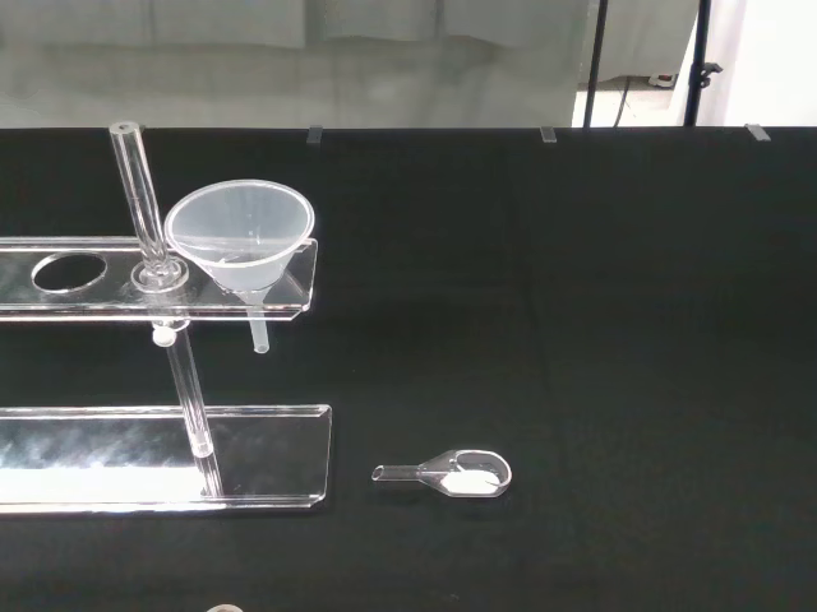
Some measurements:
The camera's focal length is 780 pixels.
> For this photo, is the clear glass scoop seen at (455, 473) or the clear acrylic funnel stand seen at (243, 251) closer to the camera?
The clear acrylic funnel stand
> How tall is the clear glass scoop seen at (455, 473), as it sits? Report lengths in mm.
Around 19 millimetres
